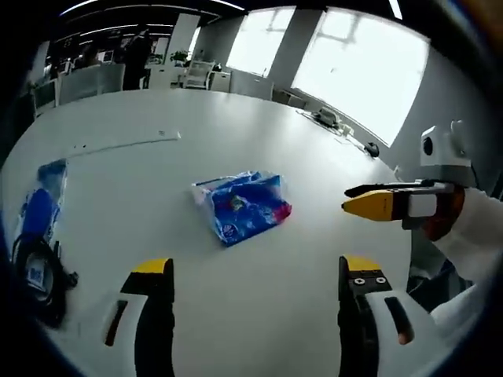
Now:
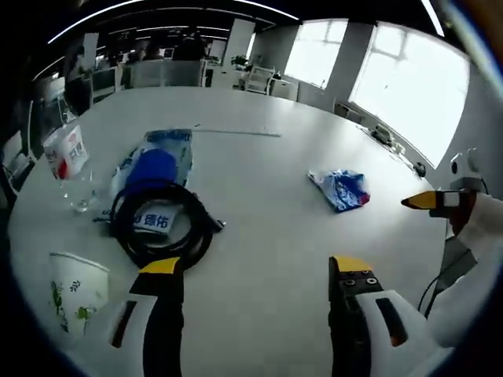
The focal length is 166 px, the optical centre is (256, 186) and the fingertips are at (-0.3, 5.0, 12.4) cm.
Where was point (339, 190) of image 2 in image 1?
[235, 208]
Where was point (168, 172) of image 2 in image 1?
[44, 216]
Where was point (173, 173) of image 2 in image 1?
[48, 217]
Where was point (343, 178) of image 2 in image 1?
[245, 188]
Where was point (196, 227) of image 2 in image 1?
[56, 284]
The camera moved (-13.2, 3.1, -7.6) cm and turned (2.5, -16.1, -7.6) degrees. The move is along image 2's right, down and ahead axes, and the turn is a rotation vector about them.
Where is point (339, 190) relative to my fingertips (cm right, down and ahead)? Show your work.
Same point in image 1: (235, 208)
Lens distortion: too large to triangulate
Depth ≈ 29.0 cm
Right of the camera ≈ 15.8 cm
Down from the camera ≈ 0.7 cm
Offset = (right, down, depth) - fingertips = (15.8, 0.7, 29.0) - (-0.3, 5.0, 12.4) = (16.1, -4.3, 16.6) cm
Between the fingers? no
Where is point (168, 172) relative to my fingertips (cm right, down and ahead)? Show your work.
Same point in image 1: (44, 216)
Lens distortion: too large to triangulate
Depth ≈ 21.7 cm
Right of the camera ≈ -12.8 cm
Down from the camera ≈ -2.1 cm
Offset = (right, down, depth) - fingertips = (-12.8, -2.1, 21.7) - (-0.3, 5.0, 12.4) = (-12.5, -7.1, 9.3) cm
Between the fingers? no
